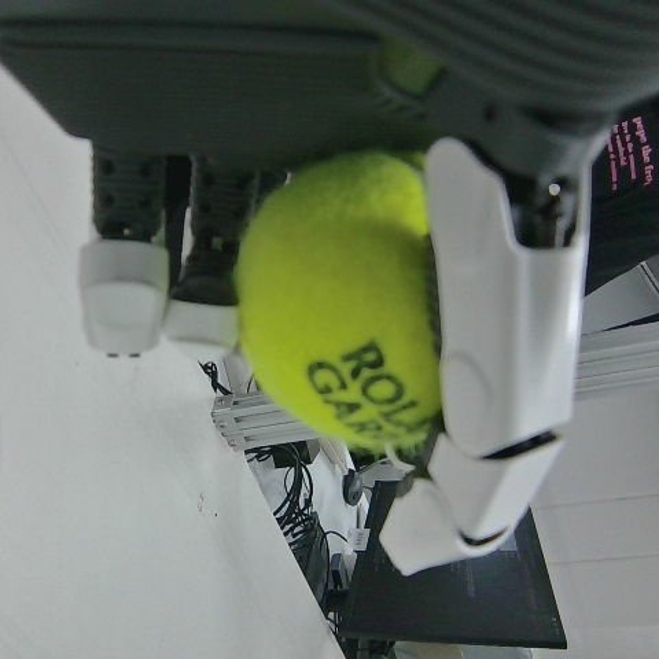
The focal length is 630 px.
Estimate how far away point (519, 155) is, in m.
0.069
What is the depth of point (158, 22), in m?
0.074
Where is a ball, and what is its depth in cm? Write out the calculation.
Pixel: (334, 271)
Edge pixels: (326, 161), (347, 443)
Size in the image = √((347 - 326)² + (443 - 161)²) = 283 px
Physical size ≈ 4.8 cm
Distance = focal length · physical size / size in the image = 630 · 4.8 / 283 = 10.7 cm
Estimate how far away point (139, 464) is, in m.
0.570
